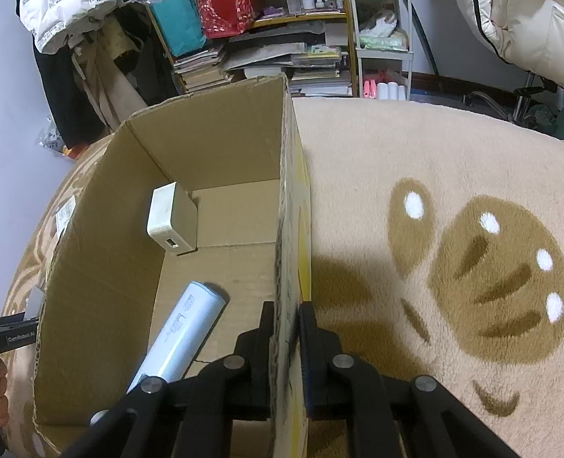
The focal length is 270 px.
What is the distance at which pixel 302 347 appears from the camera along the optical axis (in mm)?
86

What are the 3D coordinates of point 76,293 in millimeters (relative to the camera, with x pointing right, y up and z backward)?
(-136, -40, -134)

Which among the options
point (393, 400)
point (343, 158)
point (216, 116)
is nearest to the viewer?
point (393, 400)

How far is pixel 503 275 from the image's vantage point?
6.39 inches

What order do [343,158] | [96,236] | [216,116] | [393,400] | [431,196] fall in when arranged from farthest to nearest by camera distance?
1. [343,158]
2. [431,196]
3. [216,116]
4. [96,236]
5. [393,400]

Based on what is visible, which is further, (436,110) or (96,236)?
(436,110)

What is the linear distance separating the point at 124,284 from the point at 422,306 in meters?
0.229

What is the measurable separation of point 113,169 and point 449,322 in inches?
11.11

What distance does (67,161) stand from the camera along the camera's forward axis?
0.961m

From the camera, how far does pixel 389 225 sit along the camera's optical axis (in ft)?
0.701

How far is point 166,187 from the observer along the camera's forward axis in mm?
221

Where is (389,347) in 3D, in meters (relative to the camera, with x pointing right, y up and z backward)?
(0.074, -0.081, -0.161)

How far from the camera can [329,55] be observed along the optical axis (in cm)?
81.3

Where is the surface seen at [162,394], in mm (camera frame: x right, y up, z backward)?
(-36, -48, -62)

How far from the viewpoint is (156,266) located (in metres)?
0.225

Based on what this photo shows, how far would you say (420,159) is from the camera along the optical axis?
0.248m

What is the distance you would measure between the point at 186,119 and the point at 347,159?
162 millimetres

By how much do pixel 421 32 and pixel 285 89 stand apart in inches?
44.97

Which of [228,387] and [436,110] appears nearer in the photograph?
[228,387]

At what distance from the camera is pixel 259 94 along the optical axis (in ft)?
0.578

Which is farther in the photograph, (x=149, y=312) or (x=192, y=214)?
(x=192, y=214)

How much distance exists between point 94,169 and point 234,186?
13.6cm

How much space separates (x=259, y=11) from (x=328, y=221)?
0.914 metres
